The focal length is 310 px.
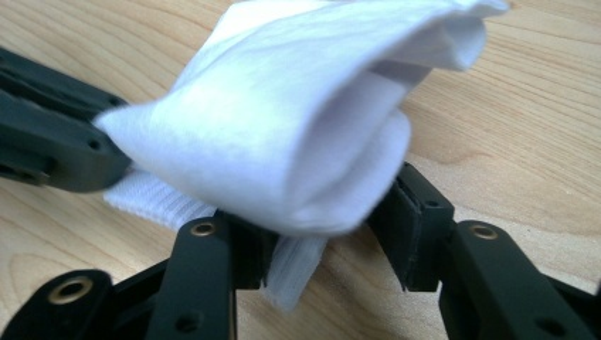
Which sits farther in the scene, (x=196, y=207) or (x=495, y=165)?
(x=495, y=165)

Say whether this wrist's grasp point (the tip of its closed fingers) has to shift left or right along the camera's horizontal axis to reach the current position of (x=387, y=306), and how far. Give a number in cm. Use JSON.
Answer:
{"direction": "right", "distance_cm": 1.8}

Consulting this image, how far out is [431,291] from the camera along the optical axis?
0.072 metres

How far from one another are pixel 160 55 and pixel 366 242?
132 millimetres

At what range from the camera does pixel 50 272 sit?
0.347 ft

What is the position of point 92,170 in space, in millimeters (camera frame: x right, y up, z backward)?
(-56, 0, -82)

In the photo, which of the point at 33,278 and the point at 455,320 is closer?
the point at 455,320

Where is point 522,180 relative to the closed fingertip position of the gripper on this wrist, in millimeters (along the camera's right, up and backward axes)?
(73, 3, -1)

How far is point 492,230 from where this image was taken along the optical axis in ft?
0.216

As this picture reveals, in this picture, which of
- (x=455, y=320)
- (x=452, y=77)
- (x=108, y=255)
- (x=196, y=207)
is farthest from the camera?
(x=452, y=77)

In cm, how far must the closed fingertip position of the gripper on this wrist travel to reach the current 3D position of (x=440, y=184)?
4.3

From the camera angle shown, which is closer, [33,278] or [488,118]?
[33,278]

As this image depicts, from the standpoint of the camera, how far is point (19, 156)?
77 millimetres

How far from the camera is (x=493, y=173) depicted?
0.115 metres

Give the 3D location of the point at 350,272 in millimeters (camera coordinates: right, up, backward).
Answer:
(17, -34, -101)

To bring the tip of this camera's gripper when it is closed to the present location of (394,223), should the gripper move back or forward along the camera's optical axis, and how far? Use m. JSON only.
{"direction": "back", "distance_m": 0.036}

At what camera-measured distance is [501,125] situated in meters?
0.125

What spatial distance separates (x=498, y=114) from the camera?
12.7cm

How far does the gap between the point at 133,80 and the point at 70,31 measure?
59 millimetres

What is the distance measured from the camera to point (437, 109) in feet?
0.425

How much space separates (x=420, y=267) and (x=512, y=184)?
68mm

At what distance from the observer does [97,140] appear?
0.076 m

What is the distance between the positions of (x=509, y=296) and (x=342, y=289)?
5.7 cm

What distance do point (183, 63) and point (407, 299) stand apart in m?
0.140

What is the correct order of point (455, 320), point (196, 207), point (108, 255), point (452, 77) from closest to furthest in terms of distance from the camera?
1. point (455, 320)
2. point (196, 207)
3. point (108, 255)
4. point (452, 77)

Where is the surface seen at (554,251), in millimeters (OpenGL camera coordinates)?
(84, -27, -101)

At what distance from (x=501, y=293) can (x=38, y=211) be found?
14.8cm
